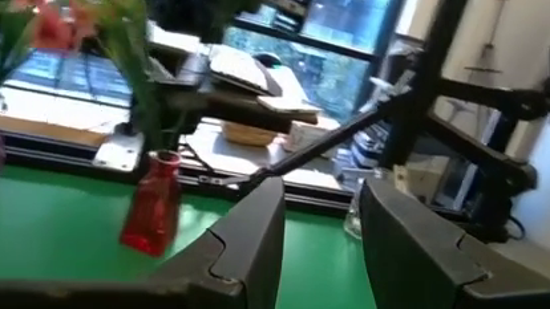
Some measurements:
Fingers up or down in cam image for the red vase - down
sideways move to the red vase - left by 16.3 cm
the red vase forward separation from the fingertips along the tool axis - 31.6 cm
